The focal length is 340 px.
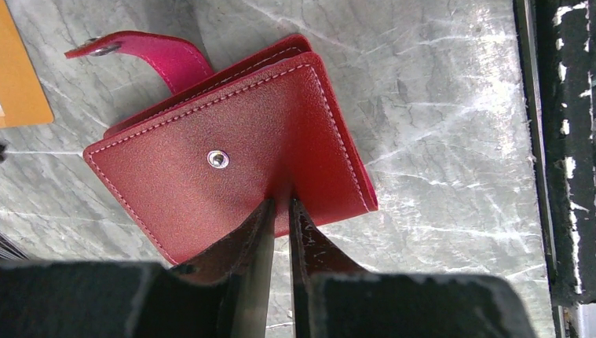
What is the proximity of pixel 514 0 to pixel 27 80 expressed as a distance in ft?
0.657

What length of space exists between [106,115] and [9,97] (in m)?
0.046

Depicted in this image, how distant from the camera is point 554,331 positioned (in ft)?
0.589

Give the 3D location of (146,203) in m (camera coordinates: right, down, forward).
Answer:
(-0.066, 0.015, 0.148)

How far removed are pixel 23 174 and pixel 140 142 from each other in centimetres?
9.5

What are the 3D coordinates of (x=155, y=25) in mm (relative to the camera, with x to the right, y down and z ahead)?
(-57, -57, 134)

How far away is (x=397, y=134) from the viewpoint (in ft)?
0.464

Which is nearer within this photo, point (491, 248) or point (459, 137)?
point (459, 137)

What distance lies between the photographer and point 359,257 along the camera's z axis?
0.173 meters

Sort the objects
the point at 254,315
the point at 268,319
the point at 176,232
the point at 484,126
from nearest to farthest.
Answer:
the point at 254,315 → the point at 484,126 → the point at 176,232 → the point at 268,319

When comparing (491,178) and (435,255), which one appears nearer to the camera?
(491,178)

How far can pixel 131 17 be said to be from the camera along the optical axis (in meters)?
0.133

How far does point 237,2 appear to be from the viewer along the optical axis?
0.414 ft

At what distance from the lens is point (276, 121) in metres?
0.124

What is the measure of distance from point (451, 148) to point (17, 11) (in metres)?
0.189

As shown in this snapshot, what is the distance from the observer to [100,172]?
0.460 feet

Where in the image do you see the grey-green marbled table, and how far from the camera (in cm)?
(435, 93), 13.2 cm

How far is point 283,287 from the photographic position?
19.0 centimetres
